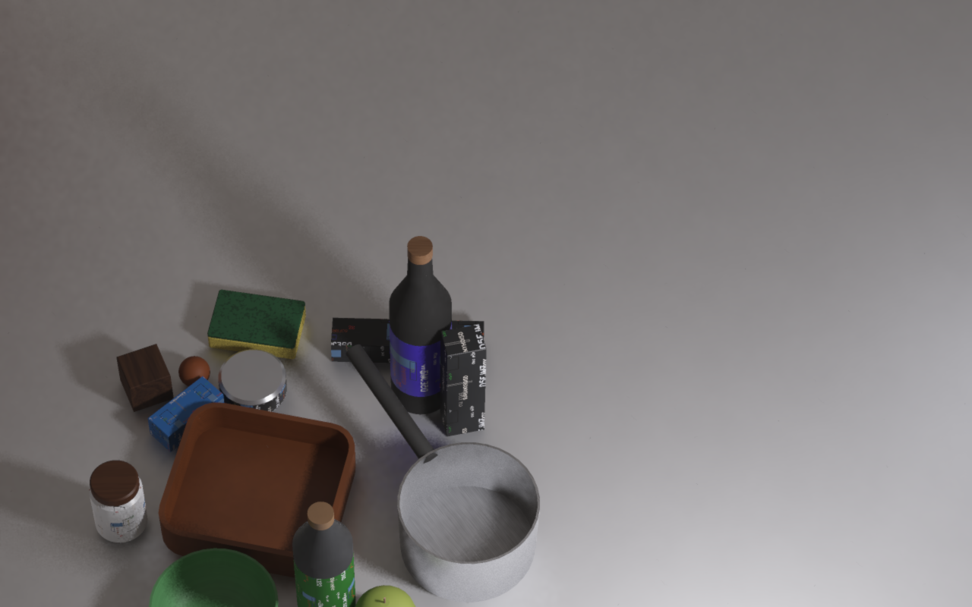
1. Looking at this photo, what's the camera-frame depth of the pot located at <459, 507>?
3.28 meters
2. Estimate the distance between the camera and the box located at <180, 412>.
3.32 meters
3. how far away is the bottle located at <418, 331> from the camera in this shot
3.22 meters
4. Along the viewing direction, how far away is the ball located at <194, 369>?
3.36 meters
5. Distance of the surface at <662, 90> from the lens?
3.69 meters
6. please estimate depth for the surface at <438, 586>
3.19 meters
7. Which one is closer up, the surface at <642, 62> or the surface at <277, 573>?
The surface at <277, 573>
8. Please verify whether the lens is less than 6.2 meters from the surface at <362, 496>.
Yes
